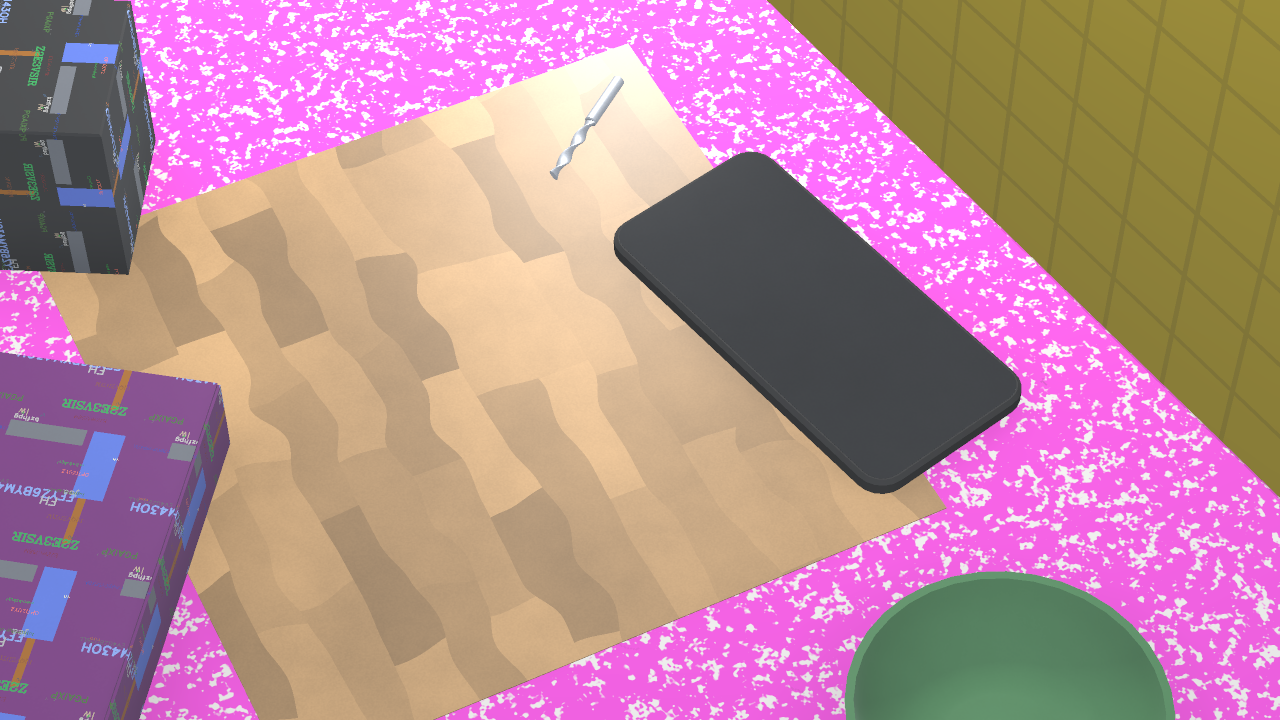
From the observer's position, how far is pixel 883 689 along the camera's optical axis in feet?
3.433

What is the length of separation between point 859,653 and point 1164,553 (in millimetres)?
131

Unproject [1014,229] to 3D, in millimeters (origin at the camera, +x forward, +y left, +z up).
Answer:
(1819, -219, 76)

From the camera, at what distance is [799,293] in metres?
1.163

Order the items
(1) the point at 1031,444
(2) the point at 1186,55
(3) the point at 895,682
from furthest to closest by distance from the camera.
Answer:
(2) the point at 1186,55, (1) the point at 1031,444, (3) the point at 895,682

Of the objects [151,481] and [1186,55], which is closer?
[151,481]

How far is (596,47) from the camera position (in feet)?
4.117

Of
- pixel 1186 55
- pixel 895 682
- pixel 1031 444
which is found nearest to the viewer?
pixel 895 682

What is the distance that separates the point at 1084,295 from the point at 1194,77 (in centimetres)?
22.6

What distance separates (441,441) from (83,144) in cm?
16.8

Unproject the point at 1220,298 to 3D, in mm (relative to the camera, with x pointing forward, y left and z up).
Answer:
(1665, -311, 33)

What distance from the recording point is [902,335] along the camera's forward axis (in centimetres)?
115.0

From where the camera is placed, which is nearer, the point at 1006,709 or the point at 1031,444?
the point at 1006,709

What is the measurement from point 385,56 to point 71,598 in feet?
0.994

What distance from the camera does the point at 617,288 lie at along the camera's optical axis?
1.175m

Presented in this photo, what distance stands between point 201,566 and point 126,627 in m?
0.063

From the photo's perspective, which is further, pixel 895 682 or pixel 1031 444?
pixel 1031 444

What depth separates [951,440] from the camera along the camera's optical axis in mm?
1120

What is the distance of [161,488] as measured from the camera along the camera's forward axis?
107.3 centimetres

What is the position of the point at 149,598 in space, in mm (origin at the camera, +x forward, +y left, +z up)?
(1047, 165, -80)

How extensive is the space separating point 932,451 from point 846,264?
3.63 inches

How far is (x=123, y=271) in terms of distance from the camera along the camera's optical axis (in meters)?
1.177

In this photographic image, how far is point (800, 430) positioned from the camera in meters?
1.130
